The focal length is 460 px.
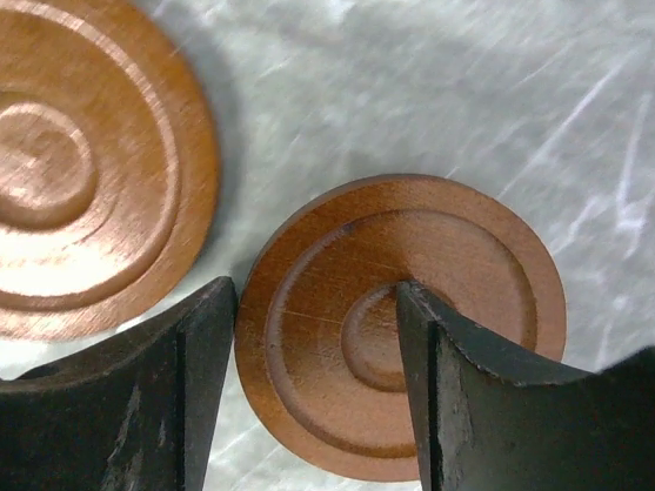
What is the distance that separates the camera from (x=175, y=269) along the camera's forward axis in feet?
0.463

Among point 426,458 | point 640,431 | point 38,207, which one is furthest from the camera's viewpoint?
point 38,207

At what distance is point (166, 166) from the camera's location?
0.132 metres

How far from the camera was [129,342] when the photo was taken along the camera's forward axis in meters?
0.092

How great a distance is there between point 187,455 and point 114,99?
0.095 metres

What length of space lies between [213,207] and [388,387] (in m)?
0.085

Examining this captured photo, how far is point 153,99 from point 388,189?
7.2 cm

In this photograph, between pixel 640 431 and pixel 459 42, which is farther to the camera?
pixel 459 42

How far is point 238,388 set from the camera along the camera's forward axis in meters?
0.165

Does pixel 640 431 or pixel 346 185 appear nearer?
pixel 640 431

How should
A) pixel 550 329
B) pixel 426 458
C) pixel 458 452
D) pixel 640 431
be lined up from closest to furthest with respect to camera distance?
pixel 640 431
pixel 458 452
pixel 426 458
pixel 550 329

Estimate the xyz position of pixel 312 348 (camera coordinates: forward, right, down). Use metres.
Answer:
(0.155, -0.005, 0.034)

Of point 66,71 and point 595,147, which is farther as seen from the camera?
point 595,147

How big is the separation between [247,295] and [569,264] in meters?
0.110

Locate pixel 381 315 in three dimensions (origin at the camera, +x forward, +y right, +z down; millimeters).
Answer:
(154, 18, 23)

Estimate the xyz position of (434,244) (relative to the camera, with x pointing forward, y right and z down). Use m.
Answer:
(0.147, 0.034, 0.000)

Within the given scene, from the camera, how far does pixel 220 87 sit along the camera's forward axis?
135 millimetres

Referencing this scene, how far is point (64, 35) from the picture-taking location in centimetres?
12.1

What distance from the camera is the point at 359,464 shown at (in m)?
0.167

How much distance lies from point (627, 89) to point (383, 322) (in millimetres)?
108

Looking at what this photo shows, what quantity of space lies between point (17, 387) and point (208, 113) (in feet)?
0.289

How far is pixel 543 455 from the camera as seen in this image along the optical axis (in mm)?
54

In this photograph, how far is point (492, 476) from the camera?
6.7 cm
